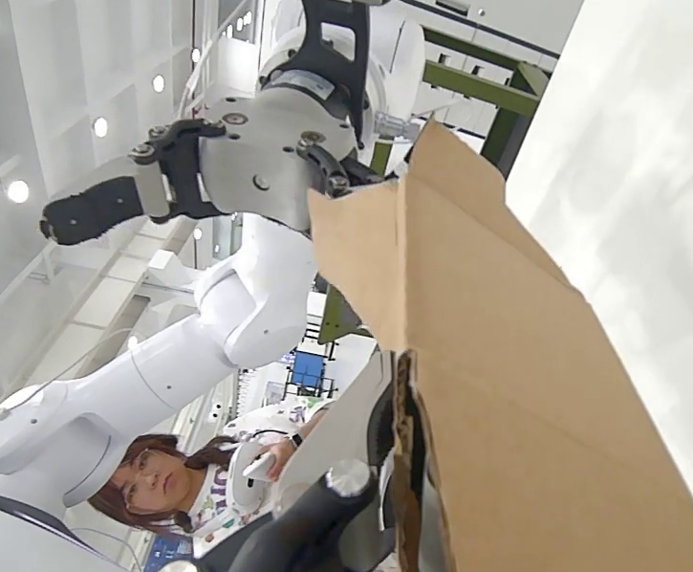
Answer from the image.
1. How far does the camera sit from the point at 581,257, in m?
The camera is 0.36 meters from the point at 581,257.
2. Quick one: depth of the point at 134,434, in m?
The depth is 0.58 meters.
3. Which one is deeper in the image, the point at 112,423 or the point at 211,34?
The point at 211,34 is more distant.
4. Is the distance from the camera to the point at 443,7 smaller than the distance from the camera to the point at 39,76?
yes
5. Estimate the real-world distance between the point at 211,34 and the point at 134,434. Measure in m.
My estimate is 6.93 meters.
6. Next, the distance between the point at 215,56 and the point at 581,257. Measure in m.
Roughly 7.04 meters in a straight line.
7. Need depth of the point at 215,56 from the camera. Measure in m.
Roughly 6.49 meters.
